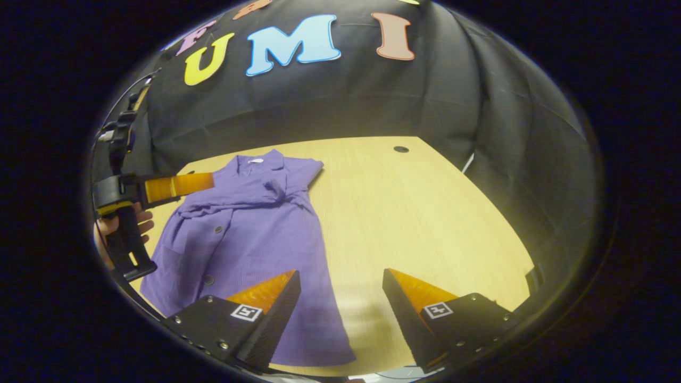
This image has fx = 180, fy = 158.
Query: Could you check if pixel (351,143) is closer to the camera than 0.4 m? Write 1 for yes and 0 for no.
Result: 0
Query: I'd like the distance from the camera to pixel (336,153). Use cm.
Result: Approximately 52 cm
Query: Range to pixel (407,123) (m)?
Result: Approximately 0.61 m
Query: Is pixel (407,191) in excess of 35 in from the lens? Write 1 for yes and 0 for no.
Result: 0
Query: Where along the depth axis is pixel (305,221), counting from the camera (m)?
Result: Approximately 0.29 m
